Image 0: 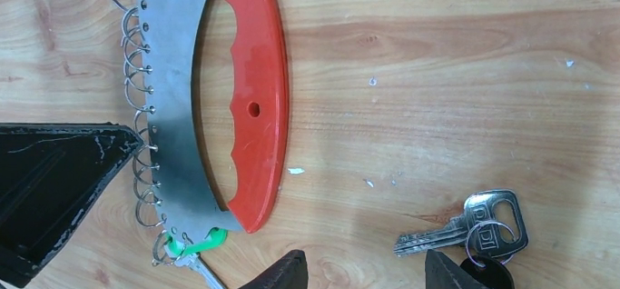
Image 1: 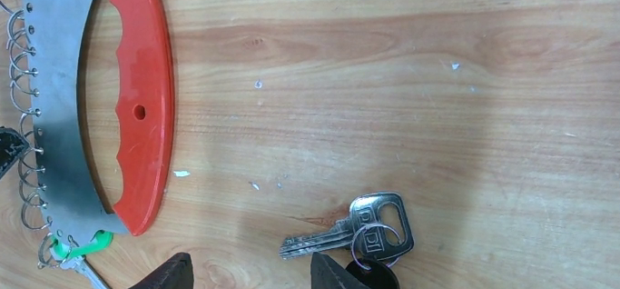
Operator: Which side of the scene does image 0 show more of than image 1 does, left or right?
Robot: left
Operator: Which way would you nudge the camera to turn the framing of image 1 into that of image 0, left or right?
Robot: left
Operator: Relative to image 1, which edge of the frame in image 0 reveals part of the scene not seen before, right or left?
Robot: left
